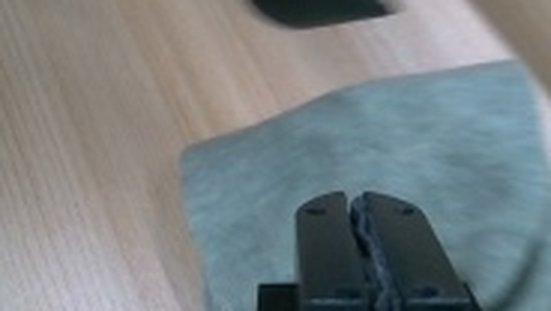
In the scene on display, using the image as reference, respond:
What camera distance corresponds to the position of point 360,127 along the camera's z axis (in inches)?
6.48

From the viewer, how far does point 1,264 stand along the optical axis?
166mm

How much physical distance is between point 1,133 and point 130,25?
0.160ft

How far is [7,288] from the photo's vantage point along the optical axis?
6.42 inches

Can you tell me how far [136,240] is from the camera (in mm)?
165

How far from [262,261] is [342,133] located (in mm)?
39

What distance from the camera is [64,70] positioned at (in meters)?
0.194

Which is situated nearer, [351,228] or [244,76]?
[351,228]

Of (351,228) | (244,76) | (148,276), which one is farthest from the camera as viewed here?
(244,76)

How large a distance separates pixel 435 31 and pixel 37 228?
121 millimetres

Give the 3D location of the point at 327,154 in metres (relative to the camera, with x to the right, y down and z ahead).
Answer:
(0.013, 0.000, 0.162)

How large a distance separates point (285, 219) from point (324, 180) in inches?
0.52

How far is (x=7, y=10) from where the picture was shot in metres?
0.208

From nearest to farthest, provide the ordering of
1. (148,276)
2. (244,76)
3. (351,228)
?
(351,228), (148,276), (244,76)

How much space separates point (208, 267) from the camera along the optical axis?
6.12 inches

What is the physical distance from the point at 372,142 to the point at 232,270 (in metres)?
0.047

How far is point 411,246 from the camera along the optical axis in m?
0.069

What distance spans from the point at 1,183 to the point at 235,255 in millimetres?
71

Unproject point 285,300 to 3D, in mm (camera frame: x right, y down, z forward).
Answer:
(1, 17, 74)

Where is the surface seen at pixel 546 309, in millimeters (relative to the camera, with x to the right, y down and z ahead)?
(61, 34, 141)

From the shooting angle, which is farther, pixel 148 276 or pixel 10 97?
pixel 10 97

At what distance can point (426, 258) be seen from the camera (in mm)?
66
